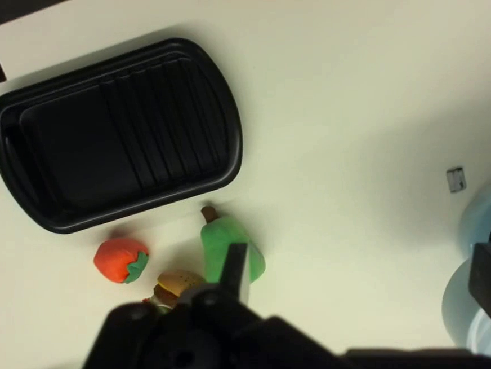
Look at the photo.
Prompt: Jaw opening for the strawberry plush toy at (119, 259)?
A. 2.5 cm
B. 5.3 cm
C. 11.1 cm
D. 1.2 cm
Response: B.

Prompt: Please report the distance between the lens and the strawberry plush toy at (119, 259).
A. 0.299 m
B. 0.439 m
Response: B.

